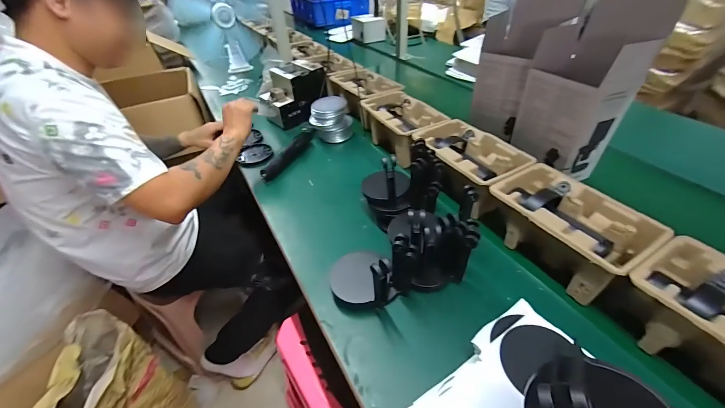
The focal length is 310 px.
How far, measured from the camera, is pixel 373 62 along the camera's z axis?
1726 mm

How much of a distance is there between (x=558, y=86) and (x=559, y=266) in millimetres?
363

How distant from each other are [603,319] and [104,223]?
3.162 feet

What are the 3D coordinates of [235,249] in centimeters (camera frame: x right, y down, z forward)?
(-36.1, 13.0, 88.4)

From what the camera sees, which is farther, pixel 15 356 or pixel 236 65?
pixel 236 65

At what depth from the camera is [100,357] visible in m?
0.75

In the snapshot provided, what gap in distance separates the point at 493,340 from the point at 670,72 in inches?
66.47

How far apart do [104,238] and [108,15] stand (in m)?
0.46

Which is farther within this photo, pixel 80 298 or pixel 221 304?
pixel 221 304

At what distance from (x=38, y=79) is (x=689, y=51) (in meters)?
2.08

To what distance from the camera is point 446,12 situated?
6.529 feet

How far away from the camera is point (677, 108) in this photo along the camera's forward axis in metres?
1.71

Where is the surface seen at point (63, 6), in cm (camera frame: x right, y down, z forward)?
(-54.8, -36.1, 56.9)

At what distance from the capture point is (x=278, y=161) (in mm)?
776

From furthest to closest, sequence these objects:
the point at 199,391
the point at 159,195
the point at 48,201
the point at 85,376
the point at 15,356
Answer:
the point at 199,391 > the point at 15,356 > the point at 85,376 > the point at 48,201 > the point at 159,195

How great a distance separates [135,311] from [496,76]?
127.9cm

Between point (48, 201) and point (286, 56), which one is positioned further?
point (286, 56)

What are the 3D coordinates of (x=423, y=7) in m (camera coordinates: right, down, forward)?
(0.383, -1.238, 1.958)

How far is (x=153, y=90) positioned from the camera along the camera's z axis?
139.7 cm

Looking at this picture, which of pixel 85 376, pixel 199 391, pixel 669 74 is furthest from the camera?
pixel 669 74

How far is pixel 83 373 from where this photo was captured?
72.2 cm

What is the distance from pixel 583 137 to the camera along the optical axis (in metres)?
0.61

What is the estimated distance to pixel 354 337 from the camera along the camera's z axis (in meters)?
0.47
